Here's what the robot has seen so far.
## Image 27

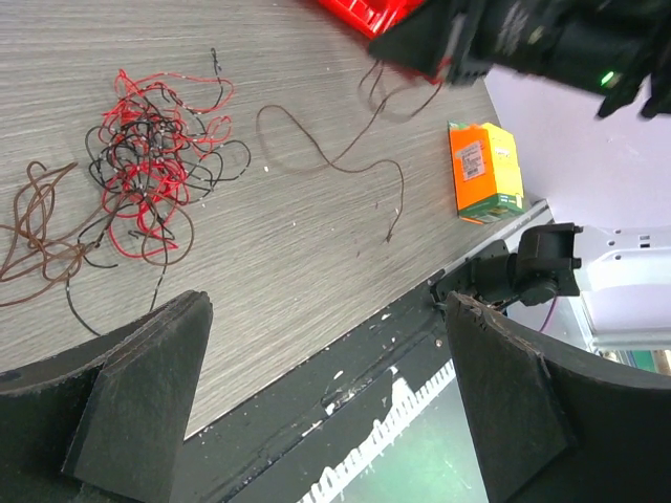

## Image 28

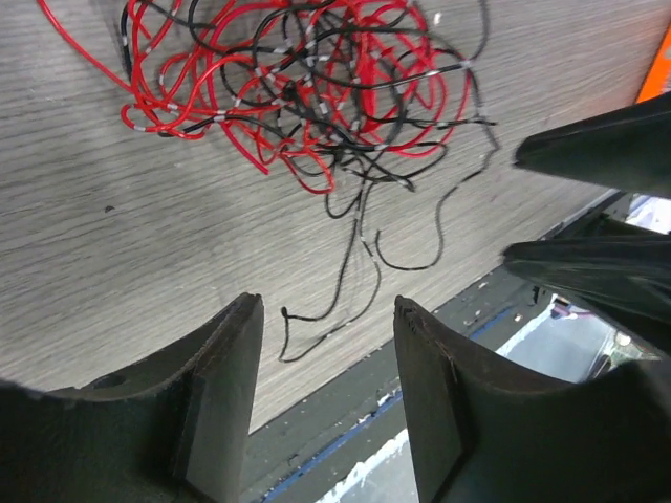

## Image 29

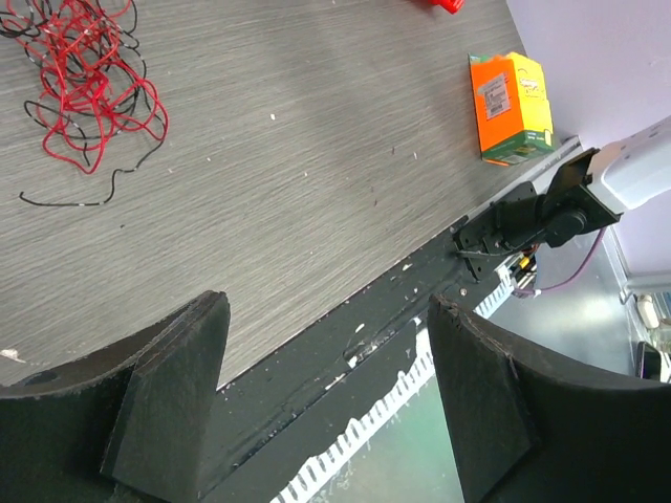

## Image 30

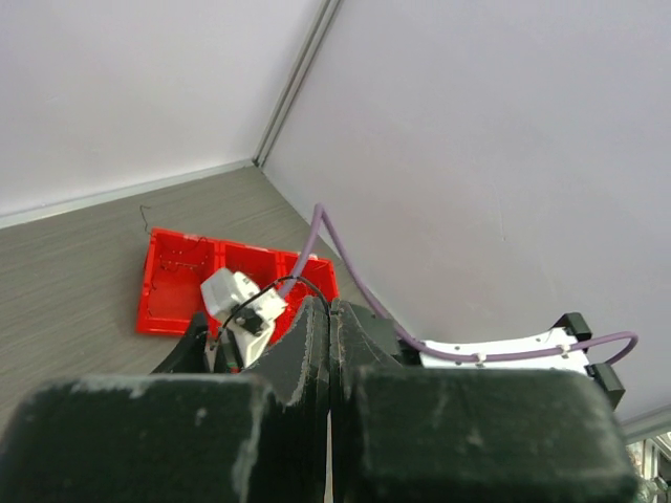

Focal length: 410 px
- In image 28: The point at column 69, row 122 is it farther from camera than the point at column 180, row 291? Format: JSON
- {"answer": false}
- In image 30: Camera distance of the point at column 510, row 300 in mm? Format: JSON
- {"answer_mm": 853}
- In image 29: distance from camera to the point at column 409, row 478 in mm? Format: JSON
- {"answer_mm": 419}
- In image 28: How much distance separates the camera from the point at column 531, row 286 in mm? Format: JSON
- {"answer_mm": 400}
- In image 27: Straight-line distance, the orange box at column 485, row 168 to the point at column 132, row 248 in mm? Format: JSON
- {"answer_mm": 459}
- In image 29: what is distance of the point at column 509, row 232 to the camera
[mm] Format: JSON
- {"answer_mm": 526}
